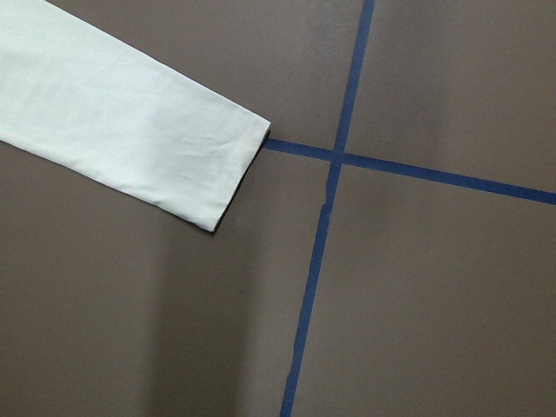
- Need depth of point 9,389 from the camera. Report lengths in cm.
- 38.5 centimeters
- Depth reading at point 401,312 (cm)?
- 36.3 centimeters
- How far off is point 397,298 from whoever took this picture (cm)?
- 36.4 centimeters
